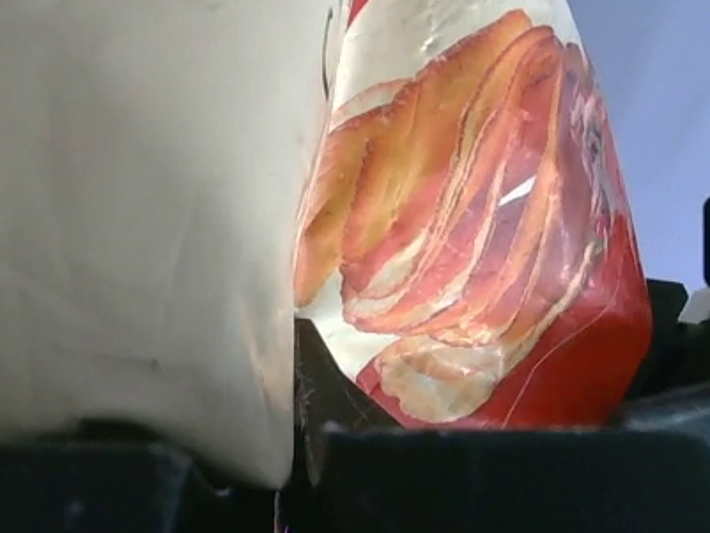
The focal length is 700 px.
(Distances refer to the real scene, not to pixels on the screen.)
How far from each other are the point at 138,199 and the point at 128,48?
2.0cm

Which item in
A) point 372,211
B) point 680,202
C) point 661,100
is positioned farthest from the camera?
point 680,202

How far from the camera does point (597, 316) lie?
204mm

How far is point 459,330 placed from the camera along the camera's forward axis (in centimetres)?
18.1

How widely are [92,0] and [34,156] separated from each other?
0.02m

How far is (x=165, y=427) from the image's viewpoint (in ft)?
0.27

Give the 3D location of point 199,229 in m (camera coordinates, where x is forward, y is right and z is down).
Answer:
(0.085, -0.019, -0.005)

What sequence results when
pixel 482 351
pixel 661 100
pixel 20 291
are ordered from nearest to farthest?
pixel 20 291
pixel 482 351
pixel 661 100

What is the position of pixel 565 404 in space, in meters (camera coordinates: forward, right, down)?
(0.202, 0.059, 0.039)

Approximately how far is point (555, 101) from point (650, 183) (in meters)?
0.42

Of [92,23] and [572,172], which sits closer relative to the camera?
[92,23]

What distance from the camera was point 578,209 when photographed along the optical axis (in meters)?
0.19

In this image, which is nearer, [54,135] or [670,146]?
[54,135]

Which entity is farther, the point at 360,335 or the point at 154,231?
the point at 360,335

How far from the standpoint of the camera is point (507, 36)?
0.17 m

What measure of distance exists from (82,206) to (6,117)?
14mm

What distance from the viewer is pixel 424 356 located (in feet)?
0.58

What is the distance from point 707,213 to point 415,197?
0.18 meters

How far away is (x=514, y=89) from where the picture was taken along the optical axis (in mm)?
175

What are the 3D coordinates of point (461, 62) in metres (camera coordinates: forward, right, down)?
(0.167, 0.025, -0.049)

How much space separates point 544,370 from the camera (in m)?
0.20

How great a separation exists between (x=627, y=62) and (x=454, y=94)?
406 mm

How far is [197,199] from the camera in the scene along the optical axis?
86mm
